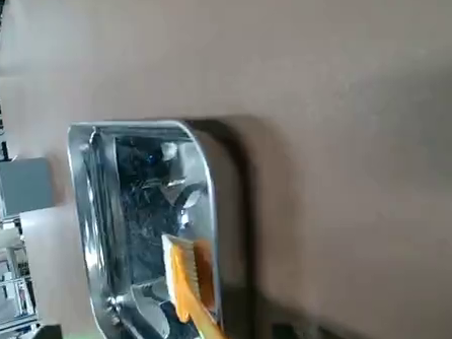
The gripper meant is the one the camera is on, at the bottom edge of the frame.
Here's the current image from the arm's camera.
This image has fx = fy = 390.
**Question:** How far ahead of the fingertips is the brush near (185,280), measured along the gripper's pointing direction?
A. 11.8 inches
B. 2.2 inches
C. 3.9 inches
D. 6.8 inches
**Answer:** B

